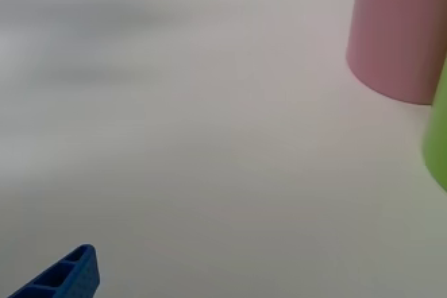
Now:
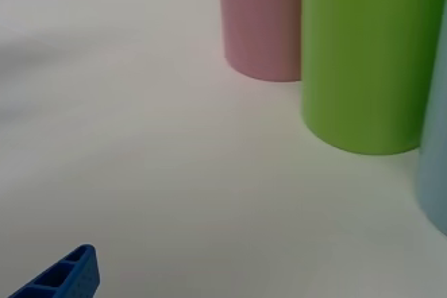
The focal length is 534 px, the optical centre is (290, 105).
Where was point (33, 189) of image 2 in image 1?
[113, 168]
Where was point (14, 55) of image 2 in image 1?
[128, 11]
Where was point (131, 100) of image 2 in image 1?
[236, 87]
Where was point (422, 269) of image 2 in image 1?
out of view
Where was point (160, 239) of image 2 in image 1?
[234, 265]
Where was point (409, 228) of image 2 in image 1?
out of view
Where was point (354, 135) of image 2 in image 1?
out of view
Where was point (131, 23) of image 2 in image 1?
out of view
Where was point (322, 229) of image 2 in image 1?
out of view
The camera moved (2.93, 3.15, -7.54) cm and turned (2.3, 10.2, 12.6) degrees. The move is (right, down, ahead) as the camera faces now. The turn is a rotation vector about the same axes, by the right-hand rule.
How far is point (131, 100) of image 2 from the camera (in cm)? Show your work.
Match in image 1: (236, 87)
Lens distortion: small
Without the rotation = (236, 87) rotated by (-2.3, -10.2, -12.6) degrees = (138, 131)
Shift in y = 131 − 100 = 31 px
Pixels from centre = 131 − 105 = 26 px
Depth = (focal length × move down − pixels from centre × move ahead) / shift = (534 × 3.15 − 26 × (-7.54)) / 31 = (1682.1 − (-196.04)) / 31 = 1878.14 / 31 = 60.6 cm
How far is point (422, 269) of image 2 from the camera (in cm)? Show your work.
Match in image 1: out of view, so can't triangulate
Depth ≈ 41.9 cm
